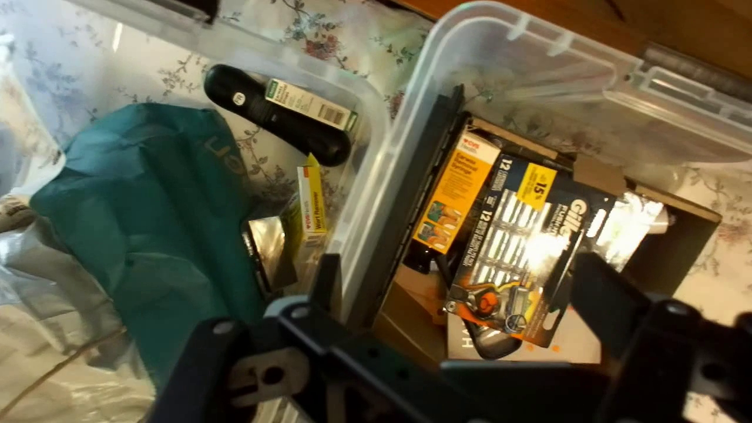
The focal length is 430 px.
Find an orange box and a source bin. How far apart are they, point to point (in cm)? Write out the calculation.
Orange box: pixel (457, 191), depth ≈ 46.6 cm
Source bin: pixel (564, 50), depth ≈ 27.8 cm
Difference across the image ≈ 8.8 cm
Depth difference = 46.6 − 27.8 = 18.8 cm
Straight-line distance = √(difference across the image² + depth difference²) = √(8.8² + 18.8²) = 20.8 cm
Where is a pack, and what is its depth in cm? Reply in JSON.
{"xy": [517, 235], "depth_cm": 49.2}
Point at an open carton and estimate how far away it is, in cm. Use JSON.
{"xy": [598, 173], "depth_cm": 43.3}
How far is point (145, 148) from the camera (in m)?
0.40
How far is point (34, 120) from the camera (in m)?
0.36
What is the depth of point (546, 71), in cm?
33.5
